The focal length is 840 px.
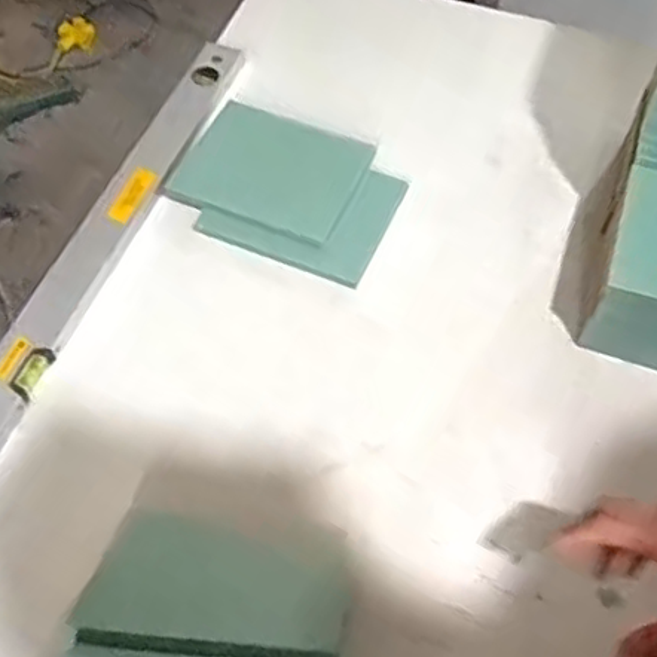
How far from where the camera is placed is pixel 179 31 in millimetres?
2525

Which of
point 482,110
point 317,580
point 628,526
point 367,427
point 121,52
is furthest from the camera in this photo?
point 121,52

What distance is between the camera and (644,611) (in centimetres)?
69.3

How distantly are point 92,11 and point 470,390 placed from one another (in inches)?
80.59

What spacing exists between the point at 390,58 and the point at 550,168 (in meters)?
0.250

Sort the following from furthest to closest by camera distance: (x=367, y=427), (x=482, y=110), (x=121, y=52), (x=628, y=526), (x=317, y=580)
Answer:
(x=121, y=52)
(x=482, y=110)
(x=367, y=427)
(x=317, y=580)
(x=628, y=526)

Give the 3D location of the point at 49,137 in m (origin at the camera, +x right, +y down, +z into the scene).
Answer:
(-0.717, -0.491, 2.161)

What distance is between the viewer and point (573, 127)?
1.013 meters

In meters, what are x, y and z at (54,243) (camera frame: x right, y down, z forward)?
(-0.672, -0.210, 2.062)

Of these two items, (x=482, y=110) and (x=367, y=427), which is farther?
(x=482, y=110)

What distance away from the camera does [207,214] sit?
0.913 metres

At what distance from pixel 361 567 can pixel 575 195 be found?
1.601 ft

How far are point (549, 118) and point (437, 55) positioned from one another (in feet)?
0.542

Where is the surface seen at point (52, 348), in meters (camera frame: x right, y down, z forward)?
(-0.270, 0.020, 0.825)

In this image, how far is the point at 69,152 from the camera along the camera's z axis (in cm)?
216.6

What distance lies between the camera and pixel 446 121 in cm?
100.8

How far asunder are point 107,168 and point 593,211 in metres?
1.568

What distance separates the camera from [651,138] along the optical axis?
0.802 m

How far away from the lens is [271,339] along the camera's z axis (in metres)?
0.862

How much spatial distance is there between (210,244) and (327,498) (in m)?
0.315

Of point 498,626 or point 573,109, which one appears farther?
point 573,109

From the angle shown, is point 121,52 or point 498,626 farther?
point 121,52

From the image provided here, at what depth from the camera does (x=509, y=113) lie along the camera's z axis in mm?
1015
